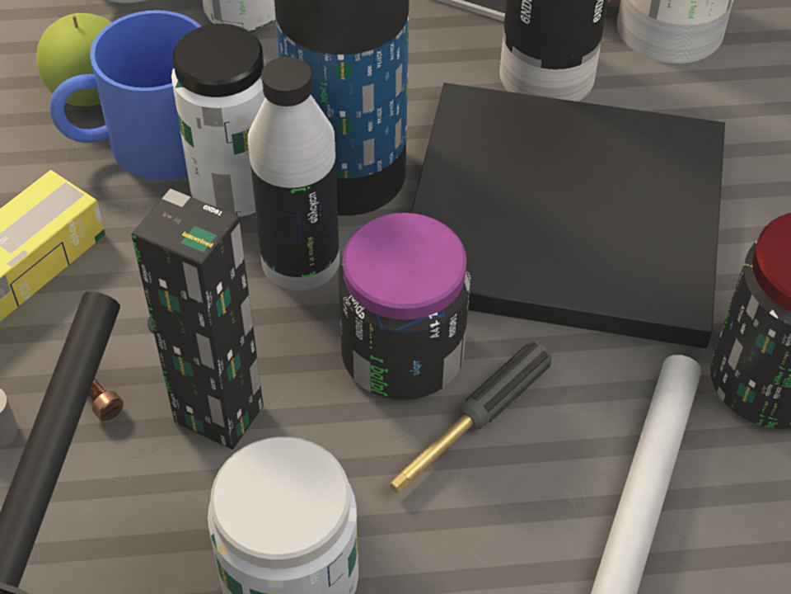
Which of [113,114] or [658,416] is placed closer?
[658,416]

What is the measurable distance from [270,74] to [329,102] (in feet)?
0.278

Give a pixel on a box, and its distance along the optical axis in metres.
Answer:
(579, 210), 0.947 metres

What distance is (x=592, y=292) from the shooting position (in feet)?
2.960

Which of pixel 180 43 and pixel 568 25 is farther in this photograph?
pixel 568 25

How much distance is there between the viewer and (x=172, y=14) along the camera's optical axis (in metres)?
0.967

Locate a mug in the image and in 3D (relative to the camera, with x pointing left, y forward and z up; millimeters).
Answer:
(130, 110), at (186, 936, 131)

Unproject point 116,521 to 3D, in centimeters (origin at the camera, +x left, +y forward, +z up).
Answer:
(17.1, 81.6, -13.8)

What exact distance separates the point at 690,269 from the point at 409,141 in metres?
0.239

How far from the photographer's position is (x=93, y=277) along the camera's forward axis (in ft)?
3.061

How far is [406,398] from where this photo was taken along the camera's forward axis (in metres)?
0.864

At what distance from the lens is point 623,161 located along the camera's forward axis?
977mm

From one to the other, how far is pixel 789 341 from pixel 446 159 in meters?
0.303

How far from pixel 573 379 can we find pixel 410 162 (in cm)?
22.3

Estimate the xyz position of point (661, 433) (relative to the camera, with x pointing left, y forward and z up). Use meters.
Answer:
(-0.166, 0.828, -0.085)

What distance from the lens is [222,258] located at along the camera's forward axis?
0.720 meters

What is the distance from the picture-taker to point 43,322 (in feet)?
2.980

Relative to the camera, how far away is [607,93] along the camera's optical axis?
1050 millimetres
